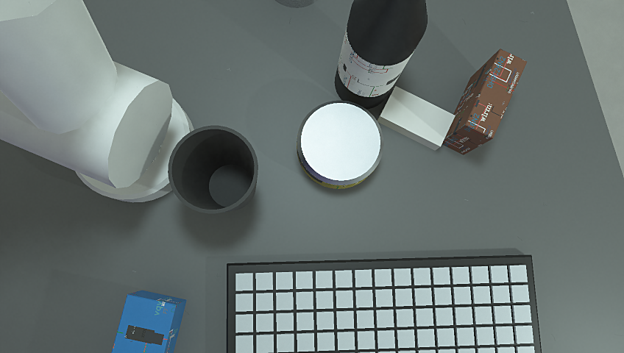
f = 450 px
Measure the straight-line distance from the keyboard near (384, 306) to the box near (484, 102).
Answer:
21.0 centimetres.
Measure the straight-line distance from the block near (416, 118) to the can near (339, 144).
Answer:
8.7 centimetres.
Measure the straight-line distance from the surface at (80, 158) to the surface at (16, 90).
Answer:
6.8 centimetres.
Measure the straight-line distance from the surface at (531, 127) to the surface at (242, 296).
Answer:
34.8 centimetres.
Measure the straight-line distance from the surface at (127, 247) to the surface at (136, 311).
Answer:
7.4 centimetres.
If I'm looking through this camera, how far away is the block near (416, 118)?
Answer:
45.6 centimetres.
